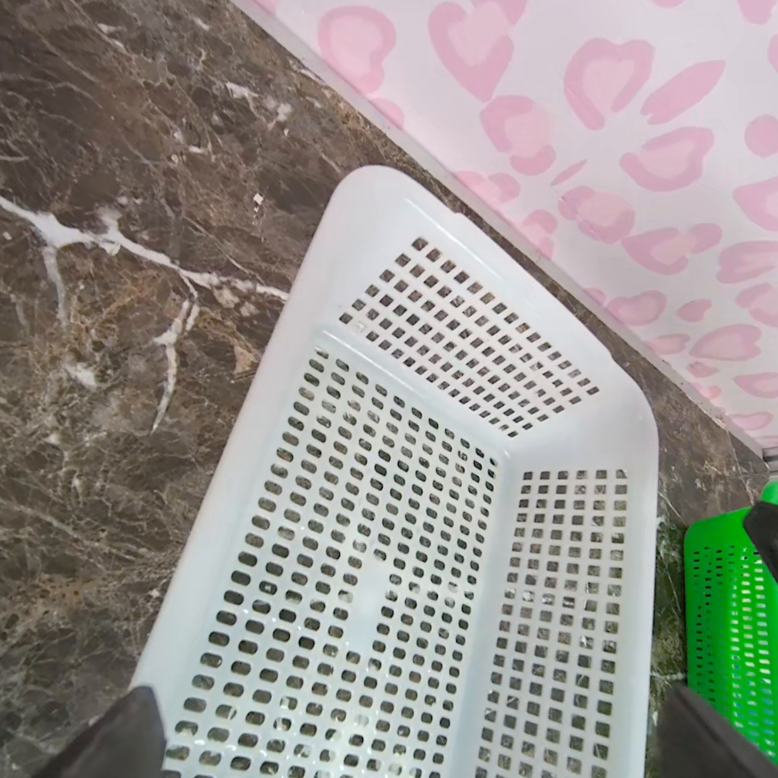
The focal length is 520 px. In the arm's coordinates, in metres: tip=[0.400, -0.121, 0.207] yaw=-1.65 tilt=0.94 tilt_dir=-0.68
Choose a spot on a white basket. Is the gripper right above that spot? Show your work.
White basket: pixel (396, 664)
Going straight down, the gripper lands at: (142, 632)
Error right in the picture ≈ 0.146 m
Error up in the picture ≈ -0.028 m
Picture right, in the arm's axes = (cos(yaw), sin(yaw)) = (cos(-1.65), sin(-1.65)) = (-0.079, -0.997)
Picture up, in the arm's axes = (-sin(yaw), cos(yaw)) = (0.997, -0.079)
Move = error right × picture right + error up × picture up = 0.146 × (-0.079, -0.997) + (-0.028) × (0.997, -0.079) = (-0.039, -0.143) m
Target = tip + move = (0.400, -0.121) + (-0.039, -0.143) = (0.361, -0.264) m
Length of the move = √((-0.039)² + (-0.143)²) = 0.148 m
Lined up (within 0.02 m)? 0.148 ≥ 0.02, so no
